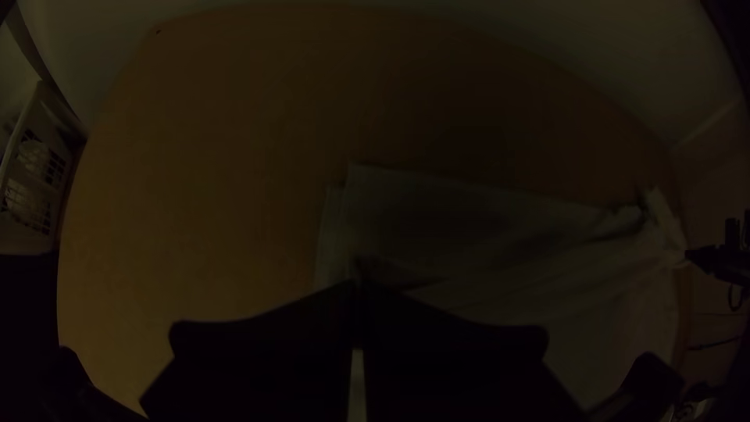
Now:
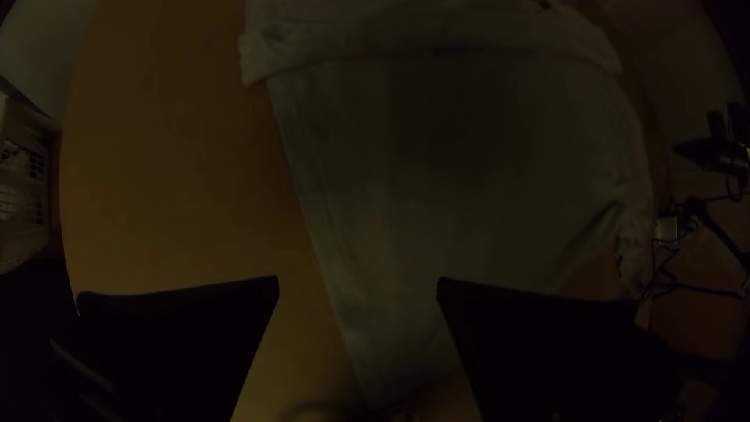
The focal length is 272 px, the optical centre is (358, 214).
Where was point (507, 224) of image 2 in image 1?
out of view
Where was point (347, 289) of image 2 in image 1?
out of view
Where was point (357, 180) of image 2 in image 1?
out of view
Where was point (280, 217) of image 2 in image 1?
out of view
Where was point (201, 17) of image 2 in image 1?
[256, 164]
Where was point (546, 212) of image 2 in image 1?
out of view
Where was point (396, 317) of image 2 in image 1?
out of view
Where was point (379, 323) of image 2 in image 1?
out of view
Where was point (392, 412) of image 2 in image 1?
out of view
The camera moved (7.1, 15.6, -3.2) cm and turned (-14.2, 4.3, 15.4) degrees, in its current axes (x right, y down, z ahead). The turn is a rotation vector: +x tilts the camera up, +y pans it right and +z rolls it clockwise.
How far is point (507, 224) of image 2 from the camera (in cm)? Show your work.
In image 1: out of view, so can't triangulate
Depth: about 21.5 cm
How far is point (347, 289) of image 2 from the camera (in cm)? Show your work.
In image 1: out of view, so can't triangulate
Depth: about 19.1 cm
